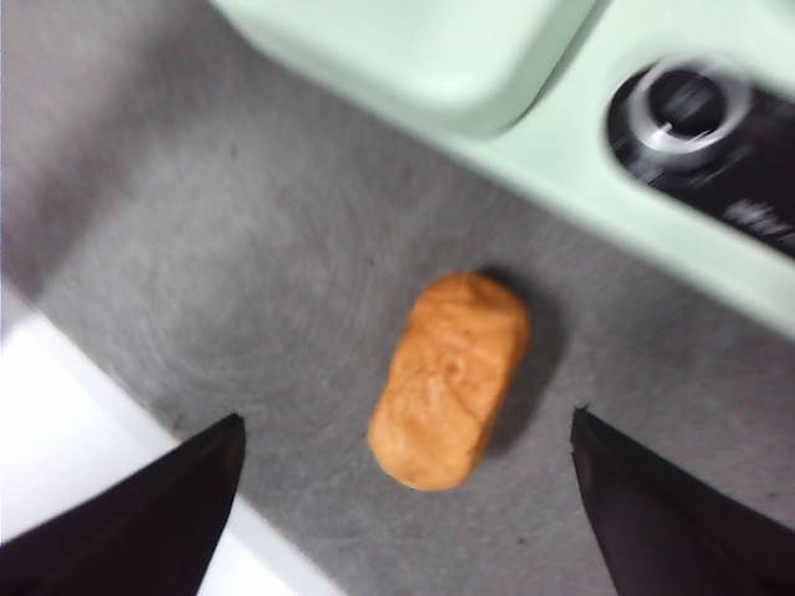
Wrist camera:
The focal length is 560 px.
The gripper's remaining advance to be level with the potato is 9.1 centimetres.
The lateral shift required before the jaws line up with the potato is 2.0 centimetres right.
